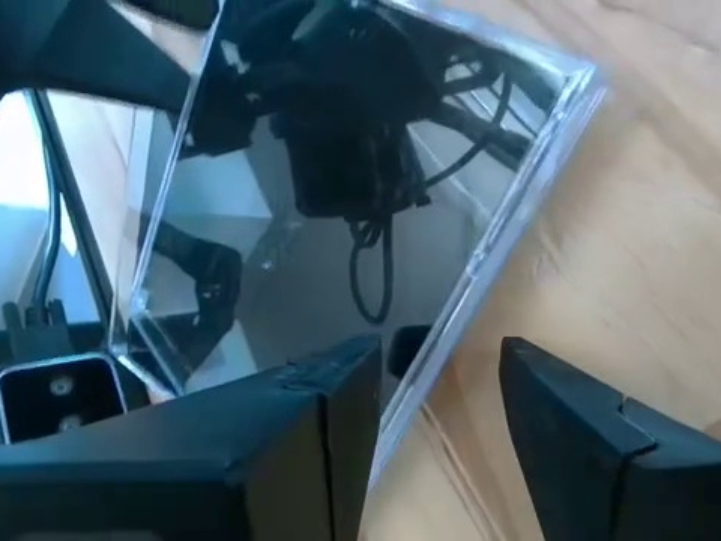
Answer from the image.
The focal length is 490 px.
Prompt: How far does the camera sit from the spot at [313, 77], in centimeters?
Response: Looks like 14.8 cm.

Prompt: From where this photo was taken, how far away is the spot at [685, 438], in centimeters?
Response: 5.8 cm, roughly.

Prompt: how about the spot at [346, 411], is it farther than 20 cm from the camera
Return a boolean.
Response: False

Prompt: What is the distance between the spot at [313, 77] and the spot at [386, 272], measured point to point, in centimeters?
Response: It's about 6.4 cm.

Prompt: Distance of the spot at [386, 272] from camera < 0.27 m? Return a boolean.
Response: True

